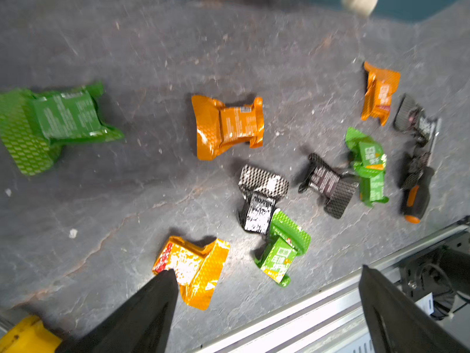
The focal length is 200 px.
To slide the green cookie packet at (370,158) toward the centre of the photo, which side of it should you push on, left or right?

right

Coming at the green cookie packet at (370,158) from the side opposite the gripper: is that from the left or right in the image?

right

